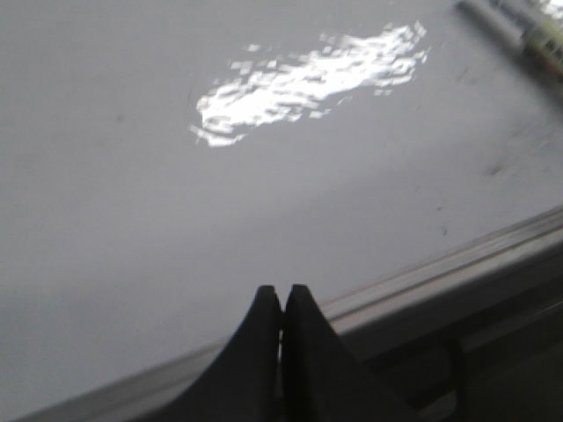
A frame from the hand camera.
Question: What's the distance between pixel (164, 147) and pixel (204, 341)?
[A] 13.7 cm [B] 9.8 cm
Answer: [B]

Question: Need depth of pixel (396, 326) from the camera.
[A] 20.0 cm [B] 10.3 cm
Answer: [A]

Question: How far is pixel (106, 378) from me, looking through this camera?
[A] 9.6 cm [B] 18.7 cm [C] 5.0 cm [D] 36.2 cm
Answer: [B]

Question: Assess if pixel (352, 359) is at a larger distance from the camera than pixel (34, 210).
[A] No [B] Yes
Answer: [A]

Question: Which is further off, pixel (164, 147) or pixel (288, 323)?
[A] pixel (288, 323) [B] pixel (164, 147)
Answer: [B]

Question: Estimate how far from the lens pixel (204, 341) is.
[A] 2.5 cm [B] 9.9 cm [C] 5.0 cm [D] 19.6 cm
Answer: [D]

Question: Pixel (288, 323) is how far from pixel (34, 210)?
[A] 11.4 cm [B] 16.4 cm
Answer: [B]

